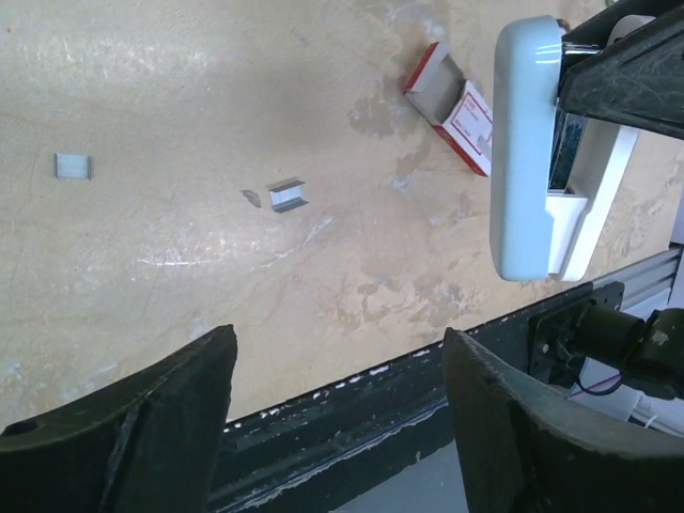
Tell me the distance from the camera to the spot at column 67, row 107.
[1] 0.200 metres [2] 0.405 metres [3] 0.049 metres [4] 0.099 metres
[1]
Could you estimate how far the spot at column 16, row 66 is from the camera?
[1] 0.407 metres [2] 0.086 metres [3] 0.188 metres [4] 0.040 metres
[3]
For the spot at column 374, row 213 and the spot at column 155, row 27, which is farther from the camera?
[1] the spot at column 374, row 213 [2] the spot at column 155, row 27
[1]
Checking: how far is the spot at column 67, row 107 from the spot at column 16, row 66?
0.021 metres
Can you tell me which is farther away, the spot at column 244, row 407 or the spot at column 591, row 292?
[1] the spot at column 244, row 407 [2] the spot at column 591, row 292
[2]
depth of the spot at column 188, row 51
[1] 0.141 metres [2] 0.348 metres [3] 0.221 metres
[3]
